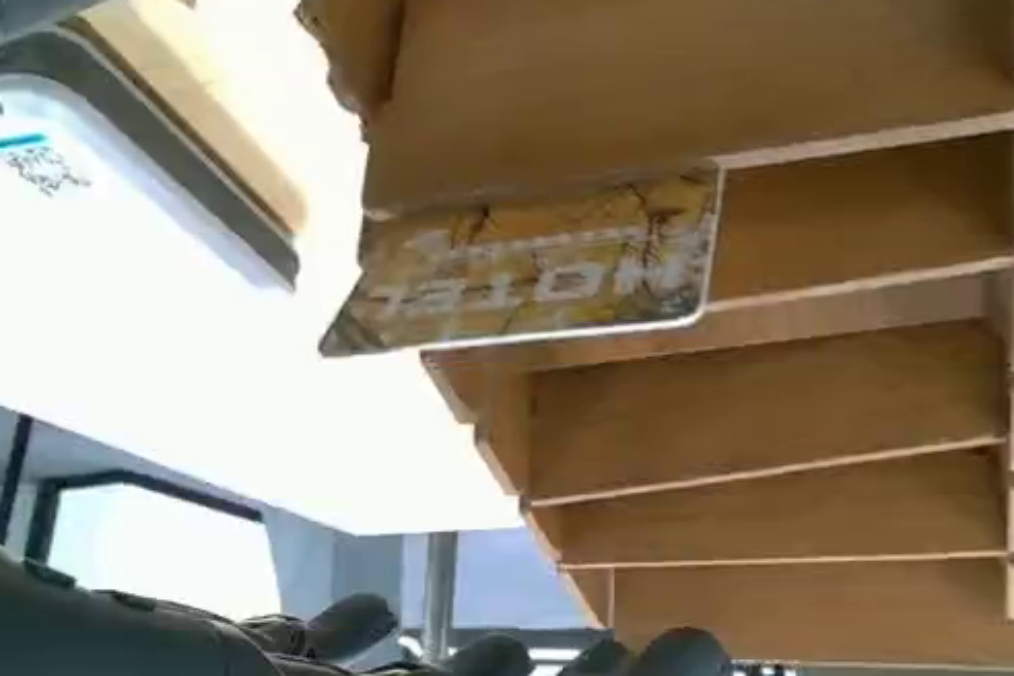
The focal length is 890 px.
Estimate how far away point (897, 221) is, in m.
0.14
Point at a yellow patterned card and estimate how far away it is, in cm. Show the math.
Location: (538, 271)
Edges: (358, 285), (714, 243)
Size in the image = √((714 − 358)² + (285 − 243)²) = 358 px
Physical size ≈ 5.3 cm
Depth = focal length × physical size ÷ size in the image = 890 × 5.3 ÷ 358 = 13.2 cm
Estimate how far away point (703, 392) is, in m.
0.19
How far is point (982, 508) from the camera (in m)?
0.19
